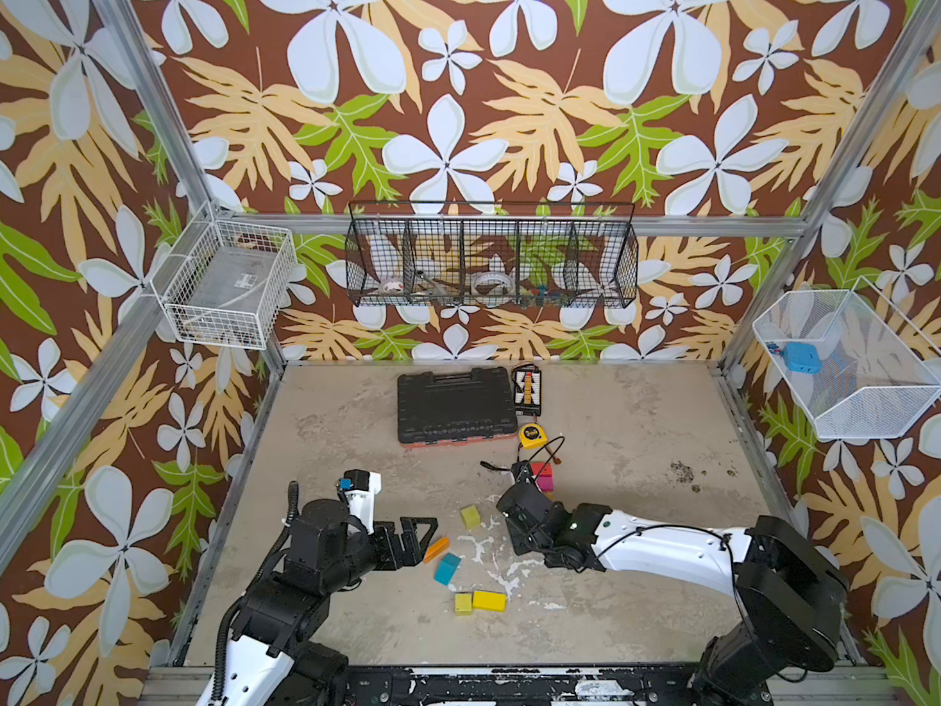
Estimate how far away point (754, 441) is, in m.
1.13
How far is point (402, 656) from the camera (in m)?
0.80
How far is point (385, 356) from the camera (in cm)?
125.9
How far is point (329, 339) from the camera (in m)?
1.22
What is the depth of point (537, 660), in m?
0.80
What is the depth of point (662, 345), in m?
1.23
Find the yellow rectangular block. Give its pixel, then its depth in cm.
(494, 601), 84.4 cm
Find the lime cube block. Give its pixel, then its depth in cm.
(471, 515), 93.6 cm
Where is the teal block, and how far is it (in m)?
(448, 566), 0.871 m
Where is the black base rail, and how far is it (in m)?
(656, 694), 0.756 m
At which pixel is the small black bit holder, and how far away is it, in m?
(526, 378), 1.168 m
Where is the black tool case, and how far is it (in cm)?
(476, 407), 109.2 cm
